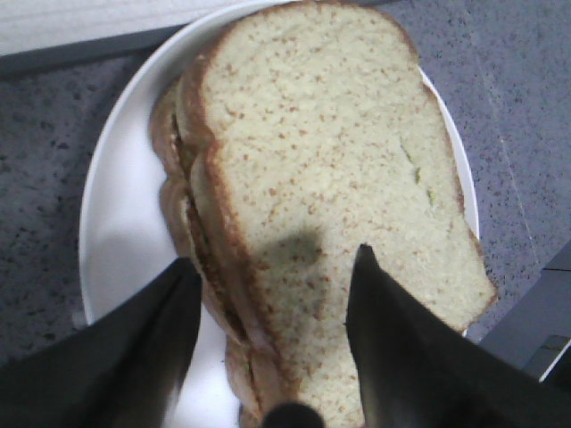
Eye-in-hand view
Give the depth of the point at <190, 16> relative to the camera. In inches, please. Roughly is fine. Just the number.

6

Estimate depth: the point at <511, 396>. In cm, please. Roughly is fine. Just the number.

7

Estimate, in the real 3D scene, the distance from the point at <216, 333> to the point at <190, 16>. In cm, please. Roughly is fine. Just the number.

12

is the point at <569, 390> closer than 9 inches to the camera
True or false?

False.

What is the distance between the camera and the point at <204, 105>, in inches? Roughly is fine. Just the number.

5

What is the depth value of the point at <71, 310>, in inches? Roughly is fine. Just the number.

5

